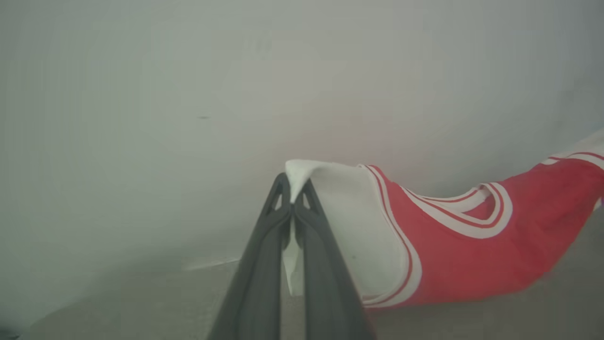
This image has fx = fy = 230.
Question: Say the depth of the spot at (193, 312).
Answer: 10.0 inches

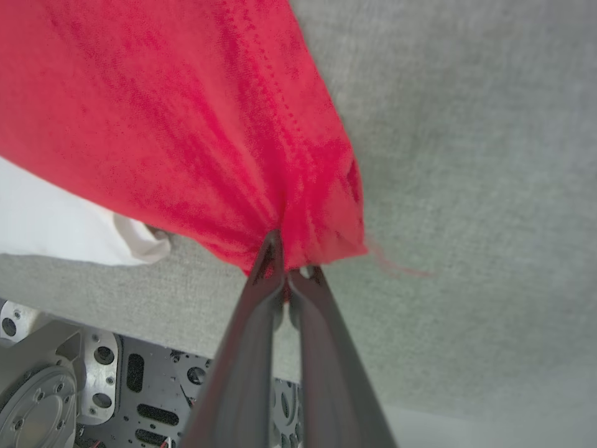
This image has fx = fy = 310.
Question: Say the depth of the garment seen at (166, 124).
Answer: 4.3 inches

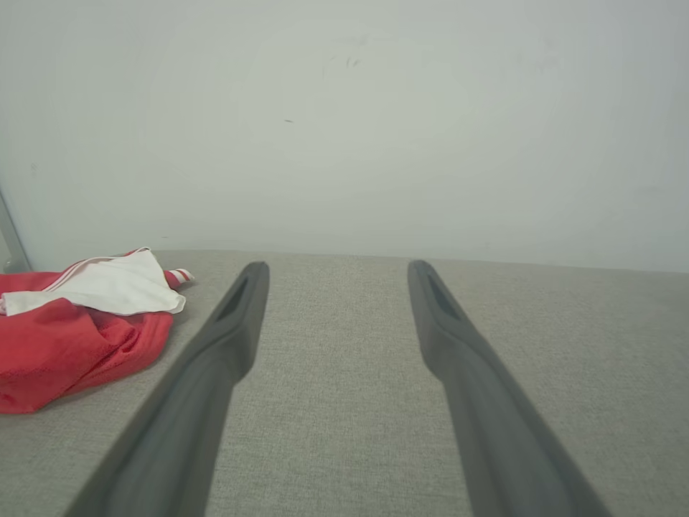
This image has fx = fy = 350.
Question: Say the depth of the garment seen at (47, 329).
Answer: 9.7 inches

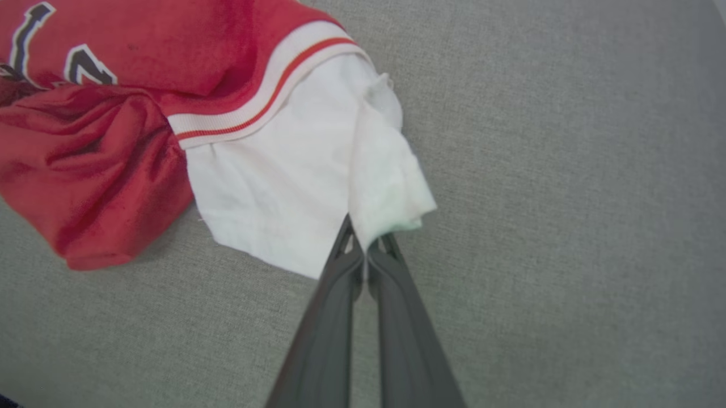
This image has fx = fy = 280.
Question: Say the depth of the spot at (408, 95).
Answer: 7.1 inches

